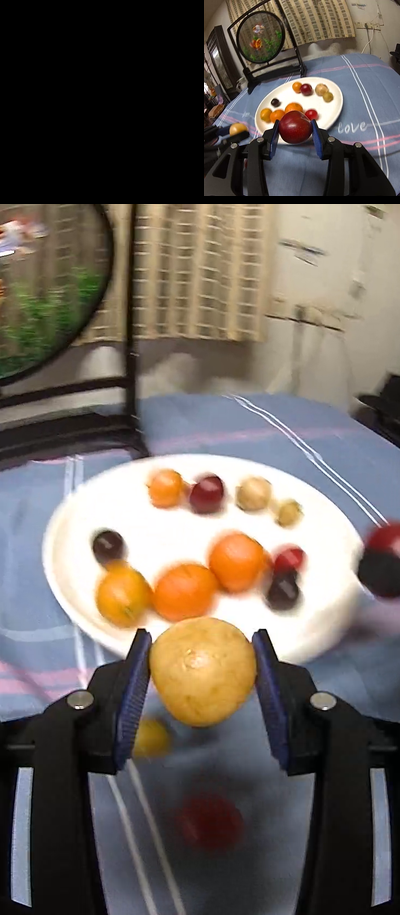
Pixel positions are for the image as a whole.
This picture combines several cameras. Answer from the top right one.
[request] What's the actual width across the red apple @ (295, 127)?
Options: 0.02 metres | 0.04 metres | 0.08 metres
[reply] 0.04 metres
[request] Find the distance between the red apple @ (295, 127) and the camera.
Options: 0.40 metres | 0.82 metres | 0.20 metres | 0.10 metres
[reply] 0.10 metres
